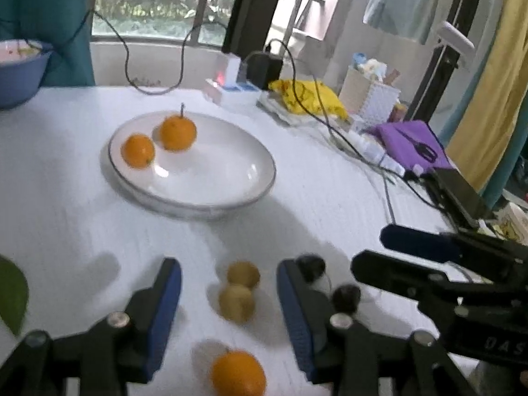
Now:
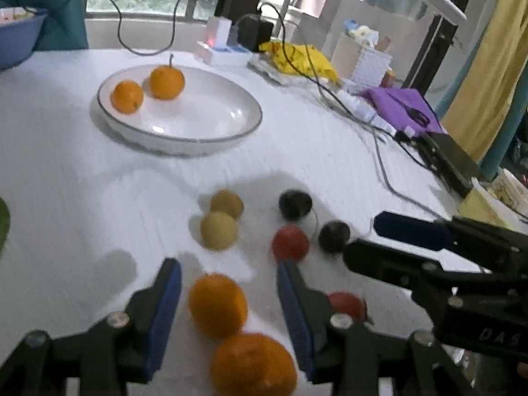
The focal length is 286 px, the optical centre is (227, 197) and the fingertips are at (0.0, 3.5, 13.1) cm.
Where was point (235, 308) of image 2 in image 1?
[255, 380]
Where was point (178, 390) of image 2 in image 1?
out of view
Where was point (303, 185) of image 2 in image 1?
[316, 243]
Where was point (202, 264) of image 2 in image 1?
[222, 338]
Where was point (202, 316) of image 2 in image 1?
[223, 386]
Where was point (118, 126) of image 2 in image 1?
[132, 189]
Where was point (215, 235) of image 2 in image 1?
[233, 308]
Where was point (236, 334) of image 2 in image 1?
out of view
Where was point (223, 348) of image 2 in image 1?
out of view
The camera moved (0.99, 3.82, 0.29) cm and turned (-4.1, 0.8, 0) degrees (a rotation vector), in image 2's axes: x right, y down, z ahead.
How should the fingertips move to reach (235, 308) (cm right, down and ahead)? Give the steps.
Match in image 1: (255, 380)
Lens distortion: too large to triangulate
Depth by eye ≈ 14.3 cm
Right of the camera ≈ 0.4 cm
Down from the camera ≈ 5.9 cm
Offset = (right, down, depth) - fingertips = (0.4, 5.9, 14.3) - (0.0, 3.5, 13.1) = (0.4, 2.4, 1.2) cm
Would the fingertips close on that exact spot? no
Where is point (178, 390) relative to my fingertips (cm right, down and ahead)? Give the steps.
Match in image 1: out of view, so can't triangulate
Depth by eye ≈ 12.4 cm
Right of the camera ≈ -2.6 cm
Down from the camera ≈ 10.2 cm
Offset = (right, down, depth) - fingertips = (-2.6, 10.2, 12.4) - (0.0, 3.5, 13.1) = (-2.6, 6.7, -0.7) cm
Would the fingertips close on that exact spot? no
